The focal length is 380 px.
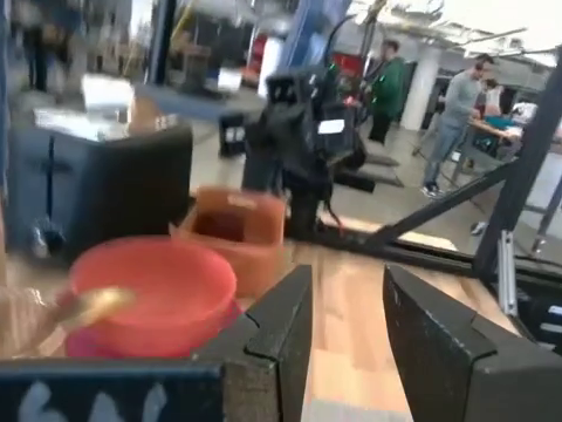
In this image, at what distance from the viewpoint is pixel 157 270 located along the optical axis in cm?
43.7

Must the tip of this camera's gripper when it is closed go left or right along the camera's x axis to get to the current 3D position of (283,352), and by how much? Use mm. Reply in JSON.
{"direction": "left", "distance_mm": 19}

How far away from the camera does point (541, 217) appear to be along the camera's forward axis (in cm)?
347.2

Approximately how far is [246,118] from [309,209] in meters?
0.227

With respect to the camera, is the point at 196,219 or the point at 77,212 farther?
the point at 196,219

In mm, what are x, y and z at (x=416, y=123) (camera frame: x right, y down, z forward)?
(1642, -1058, 4480)

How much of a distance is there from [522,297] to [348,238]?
347mm

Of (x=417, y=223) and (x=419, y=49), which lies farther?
(x=419, y=49)

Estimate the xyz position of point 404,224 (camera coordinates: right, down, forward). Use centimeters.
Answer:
(22.7, 2.5, 67.9)

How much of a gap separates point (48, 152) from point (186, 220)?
0.205 m

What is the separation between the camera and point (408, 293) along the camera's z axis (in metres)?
0.082

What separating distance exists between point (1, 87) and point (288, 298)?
338 millimetres

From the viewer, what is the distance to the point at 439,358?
0.066 m

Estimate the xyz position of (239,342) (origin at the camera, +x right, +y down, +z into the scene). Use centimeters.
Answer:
(-0.7, 2.2, 6.3)

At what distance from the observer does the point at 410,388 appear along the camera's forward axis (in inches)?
3.22

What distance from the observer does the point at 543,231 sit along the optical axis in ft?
11.300

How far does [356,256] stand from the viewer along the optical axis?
0.681 m

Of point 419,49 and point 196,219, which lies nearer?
point 196,219

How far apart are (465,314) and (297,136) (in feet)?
1.472

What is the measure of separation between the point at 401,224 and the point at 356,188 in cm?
37.8

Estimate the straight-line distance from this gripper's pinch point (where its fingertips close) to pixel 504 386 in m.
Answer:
0.061

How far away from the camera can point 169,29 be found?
107.4cm

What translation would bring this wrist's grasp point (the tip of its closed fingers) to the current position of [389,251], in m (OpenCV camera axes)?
(0.182, 0.055, 0.582)

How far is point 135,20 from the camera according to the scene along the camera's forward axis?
4.485 metres

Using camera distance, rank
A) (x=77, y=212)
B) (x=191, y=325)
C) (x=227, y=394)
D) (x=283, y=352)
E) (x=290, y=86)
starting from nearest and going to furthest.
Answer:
(x=227, y=394) → (x=283, y=352) → (x=191, y=325) → (x=77, y=212) → (x=290, y=86)

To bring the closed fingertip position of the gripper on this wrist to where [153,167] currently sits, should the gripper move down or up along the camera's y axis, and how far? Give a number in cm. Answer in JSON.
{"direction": "up", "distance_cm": 7.7}

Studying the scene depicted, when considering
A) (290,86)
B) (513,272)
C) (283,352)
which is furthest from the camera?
(513,272)
